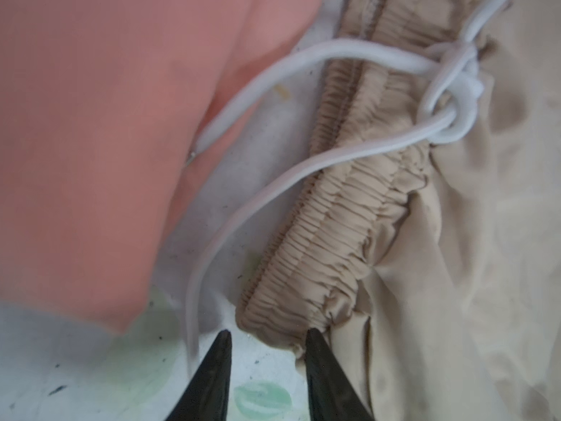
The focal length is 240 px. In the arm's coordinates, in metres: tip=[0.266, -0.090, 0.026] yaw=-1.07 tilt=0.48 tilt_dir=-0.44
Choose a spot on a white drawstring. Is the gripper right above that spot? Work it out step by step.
White drawstring: at (452, 74)
Spot straight below the gripper: (267, 346)
Offset right in the picture ≈ 0.060 m
Offset up in the picture ≈ 0.094 m
Picture right, in the arm's axes = (cos(yaw), sin(yaw)) = (cos(-1.07), sin(-1.07)) = (0.480, -0.877)
Picture up, in the arm's axes = (-sin(yaw), cos(yaw)) = (0.877, 0.480)
Move = offset right · picture right + offset up · picture up = 0.060 · (0.480, -0.877) + 0.094 · (0.877, 0.480) = (0.111, -0.007) m
Goal = tip + move = (0.266, -0.090) + (0.111, -0.007) = (0.377, -0.097) m
Distance to move = √(0.111² + (-0.007)²) = 0.111 m
Lined up (within 0.02 m)? 0.111 ≥ 0.02, so no
